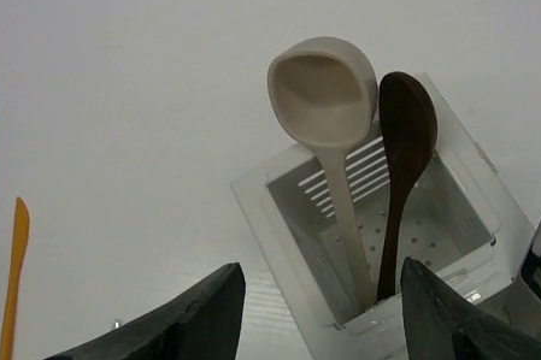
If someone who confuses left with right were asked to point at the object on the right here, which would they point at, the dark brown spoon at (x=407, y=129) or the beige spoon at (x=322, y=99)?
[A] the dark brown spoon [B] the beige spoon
B
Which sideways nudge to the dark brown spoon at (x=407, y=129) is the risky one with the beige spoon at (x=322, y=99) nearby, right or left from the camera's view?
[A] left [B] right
A
